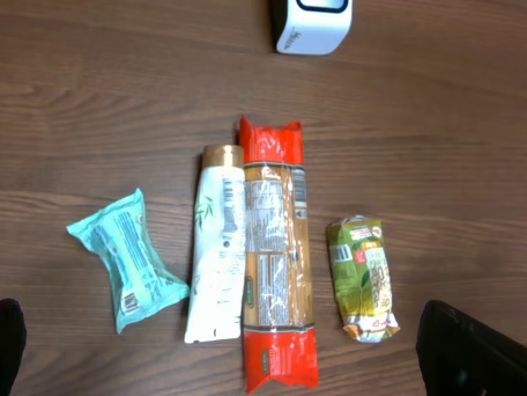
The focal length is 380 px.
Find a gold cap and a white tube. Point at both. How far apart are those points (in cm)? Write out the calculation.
Gold cap: pixel (220, 154), depth ≈ 41.6 cm
White tube: pixel (215, 313), depth ≈ 39.5 cm
Difference in the image plane ≈ 16.8 cm
Depth difference = 41.6 − 39.5 = 2.1 cm
Distance = √(difference in the image plane² + depth difference²) = √(16.8² + 2.1²) = 16.9 cm
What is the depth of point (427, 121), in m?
0.550
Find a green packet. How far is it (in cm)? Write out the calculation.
Pixel: (112, 233)
Opposite edges: (103, 208), (154, 312)
Size in pixels = √((154 − 103)² + (312 − 208)²) = 116 px
True size ≈ 12.0 cm
Depth = focal length × true size ÷ size in pixels = 380 × 12.0 ÷ 116 = 39.3 cm
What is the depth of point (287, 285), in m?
0.405
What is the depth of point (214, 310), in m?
0.393
